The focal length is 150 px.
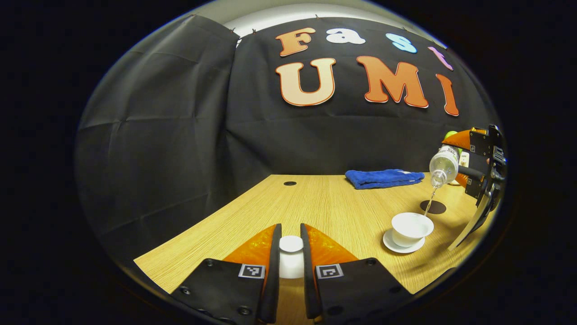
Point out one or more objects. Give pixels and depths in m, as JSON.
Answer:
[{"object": "worktop", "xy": [316, 203], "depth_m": 0.446}, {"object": "teacup lid", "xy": [291, 252], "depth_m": 0.096}]

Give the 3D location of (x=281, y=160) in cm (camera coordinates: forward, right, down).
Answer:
(78.4, -3.8, -2.0)

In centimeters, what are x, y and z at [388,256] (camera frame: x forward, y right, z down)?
(16.3, 18.3, 19.3)

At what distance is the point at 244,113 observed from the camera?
743mm

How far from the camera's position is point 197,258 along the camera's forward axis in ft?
0.553

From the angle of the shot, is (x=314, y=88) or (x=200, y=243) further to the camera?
(x=314, y=88)

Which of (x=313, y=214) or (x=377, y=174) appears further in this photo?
(x=377, y=174)

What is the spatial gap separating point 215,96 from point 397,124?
941 mm

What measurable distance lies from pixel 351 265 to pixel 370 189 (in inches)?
21.22

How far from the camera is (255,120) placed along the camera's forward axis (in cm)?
74.9

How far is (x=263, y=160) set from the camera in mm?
806

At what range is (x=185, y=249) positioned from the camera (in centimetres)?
18.3

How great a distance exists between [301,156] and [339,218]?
0.459m

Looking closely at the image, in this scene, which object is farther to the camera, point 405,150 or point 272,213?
point 405,150

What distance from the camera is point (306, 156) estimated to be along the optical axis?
74.0 centimetres

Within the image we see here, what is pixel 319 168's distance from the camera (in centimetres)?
73.6

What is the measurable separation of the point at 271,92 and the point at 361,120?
1.649 feet

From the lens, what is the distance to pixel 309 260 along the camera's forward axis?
3.14 inches
